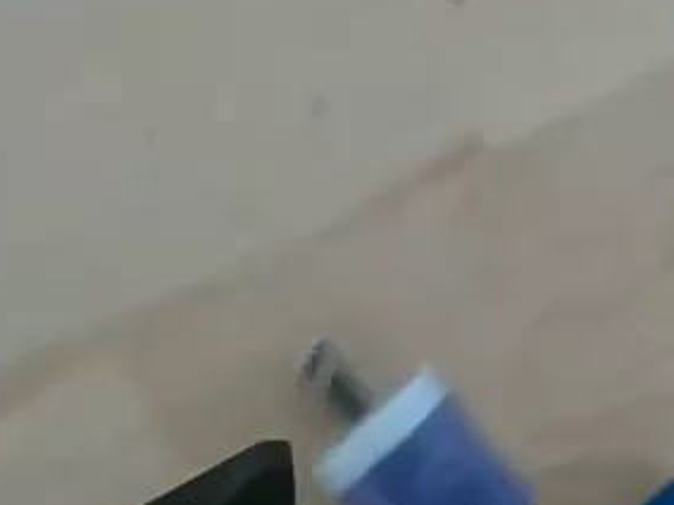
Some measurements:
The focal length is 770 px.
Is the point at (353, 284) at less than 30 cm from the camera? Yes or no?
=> Yes
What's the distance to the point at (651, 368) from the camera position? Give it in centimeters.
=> Roughly 18.4 cm
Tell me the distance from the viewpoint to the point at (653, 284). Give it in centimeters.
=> Roughly 18.9 cm
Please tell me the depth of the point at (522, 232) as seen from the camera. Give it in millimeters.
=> Roughly 187 mm
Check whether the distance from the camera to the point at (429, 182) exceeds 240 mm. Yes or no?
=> No
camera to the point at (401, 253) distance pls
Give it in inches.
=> Roughly 7.1 in
